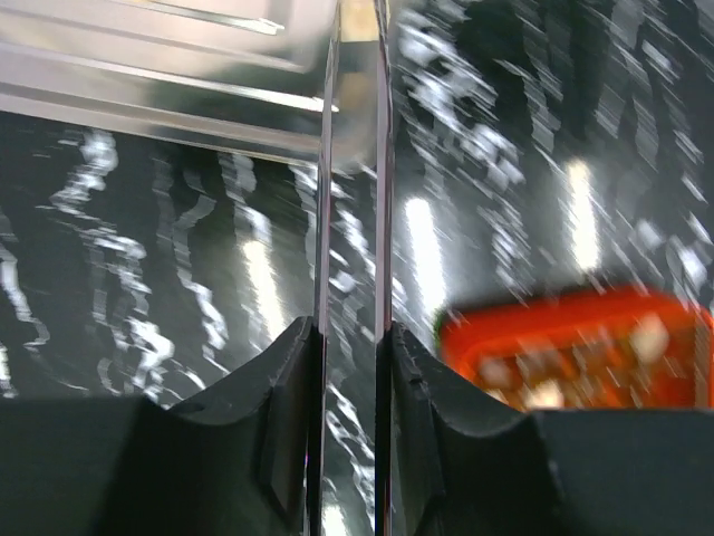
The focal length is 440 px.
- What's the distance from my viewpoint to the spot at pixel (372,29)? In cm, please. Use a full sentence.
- From the viewpoint of this photo, the spot at pixel (372,29) is 30.3 cm away.
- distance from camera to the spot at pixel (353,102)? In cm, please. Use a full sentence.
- The spot at pixel (353,102) is at a depth of 31.0 cm.
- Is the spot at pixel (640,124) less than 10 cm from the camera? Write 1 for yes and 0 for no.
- 0
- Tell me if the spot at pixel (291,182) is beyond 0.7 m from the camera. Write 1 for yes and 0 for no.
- 0
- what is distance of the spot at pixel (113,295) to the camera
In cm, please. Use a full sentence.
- The camera sees the spot at pixel (113,295) at a depth of 33.7 cm.
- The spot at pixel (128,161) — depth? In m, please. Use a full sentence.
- Along the camera's viewing axis, the spot at pixel (128,161) is 0.316 m out.
